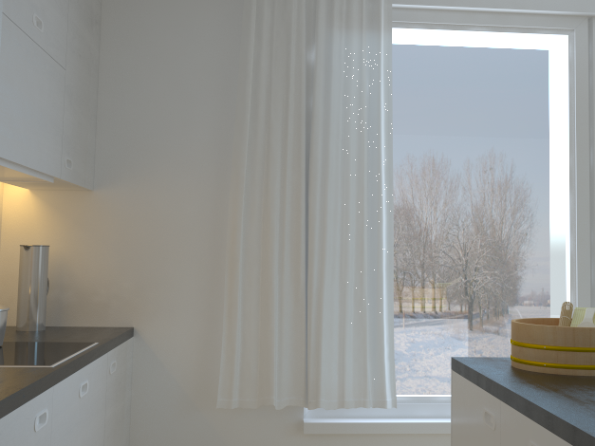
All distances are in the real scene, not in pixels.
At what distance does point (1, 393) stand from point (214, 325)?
182cm

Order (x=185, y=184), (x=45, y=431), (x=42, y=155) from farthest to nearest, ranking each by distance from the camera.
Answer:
(x=185, y=184) > (x=42, y=155) > (x=45, y=431)

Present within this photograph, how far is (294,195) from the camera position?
3768mm

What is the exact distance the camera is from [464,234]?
13.0 ft

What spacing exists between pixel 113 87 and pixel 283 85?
0.77m

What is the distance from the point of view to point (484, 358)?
110 inches

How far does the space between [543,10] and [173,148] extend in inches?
73.4

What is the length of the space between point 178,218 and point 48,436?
1582 millimetres

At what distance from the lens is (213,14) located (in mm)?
3854

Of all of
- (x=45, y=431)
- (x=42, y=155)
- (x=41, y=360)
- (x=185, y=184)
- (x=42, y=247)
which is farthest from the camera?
(x=185, y=184)

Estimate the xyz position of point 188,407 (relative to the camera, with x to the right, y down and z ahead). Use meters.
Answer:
(-0.48, 0.81, 3.79)

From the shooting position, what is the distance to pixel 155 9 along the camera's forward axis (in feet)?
12.6

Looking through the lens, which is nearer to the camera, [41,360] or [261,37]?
[41,360]

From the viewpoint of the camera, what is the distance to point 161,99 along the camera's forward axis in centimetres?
383

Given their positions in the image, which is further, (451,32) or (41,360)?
(451,32)

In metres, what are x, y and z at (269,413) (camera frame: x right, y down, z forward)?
(-0.12, 0.84, 3.80)

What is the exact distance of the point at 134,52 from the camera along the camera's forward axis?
3.83 metres

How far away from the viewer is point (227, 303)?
3.74 metres

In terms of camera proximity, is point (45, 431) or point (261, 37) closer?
point (45, 431)

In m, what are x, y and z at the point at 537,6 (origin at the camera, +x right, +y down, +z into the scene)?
(1.15, -1.03, 3.91)

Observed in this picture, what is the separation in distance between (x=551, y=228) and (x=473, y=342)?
0.66m

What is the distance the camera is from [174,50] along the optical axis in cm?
384

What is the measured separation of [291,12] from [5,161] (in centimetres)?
166
